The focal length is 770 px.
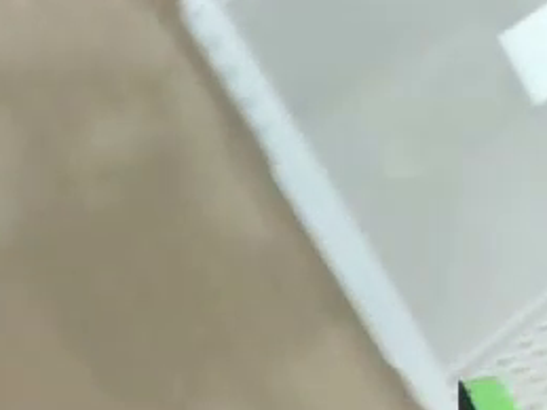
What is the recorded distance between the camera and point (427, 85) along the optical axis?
30.6 centimetres

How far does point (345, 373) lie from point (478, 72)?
0.136 meters

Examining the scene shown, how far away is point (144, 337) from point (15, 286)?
0.052 metres

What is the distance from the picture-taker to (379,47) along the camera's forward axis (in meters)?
0.299

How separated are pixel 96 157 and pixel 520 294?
7.43 inches

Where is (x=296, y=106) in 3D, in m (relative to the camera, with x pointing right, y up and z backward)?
(0.009, 0.038, -0.292)

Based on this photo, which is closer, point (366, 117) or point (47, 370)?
point (47, 370)

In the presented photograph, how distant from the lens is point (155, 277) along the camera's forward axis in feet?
0.934

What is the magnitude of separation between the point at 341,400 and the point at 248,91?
14.7 cm

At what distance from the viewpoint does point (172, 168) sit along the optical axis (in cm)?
28.4

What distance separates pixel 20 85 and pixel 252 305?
121 millimetres

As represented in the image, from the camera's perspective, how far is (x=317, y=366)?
30.4cm

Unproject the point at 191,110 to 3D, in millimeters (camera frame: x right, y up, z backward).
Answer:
(-31, 35, -285)

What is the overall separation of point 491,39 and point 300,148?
136mm

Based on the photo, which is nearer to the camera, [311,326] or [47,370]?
[47,370]

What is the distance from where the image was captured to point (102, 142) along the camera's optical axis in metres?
0.277

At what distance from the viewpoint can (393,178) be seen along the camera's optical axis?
0.999 feet

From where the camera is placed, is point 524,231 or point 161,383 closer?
point 161,383

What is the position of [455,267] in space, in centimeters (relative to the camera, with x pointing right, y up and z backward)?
(7.6, -2.6, -31.4)

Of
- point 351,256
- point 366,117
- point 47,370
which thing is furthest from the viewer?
point 366,117

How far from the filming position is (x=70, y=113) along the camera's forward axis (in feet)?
0.898

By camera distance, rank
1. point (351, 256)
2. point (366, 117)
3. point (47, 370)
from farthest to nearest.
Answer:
1. point (366, 117)
2. point (47, 370)
3. point (351, 256)

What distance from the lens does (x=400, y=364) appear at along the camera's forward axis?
23.5 centimetres
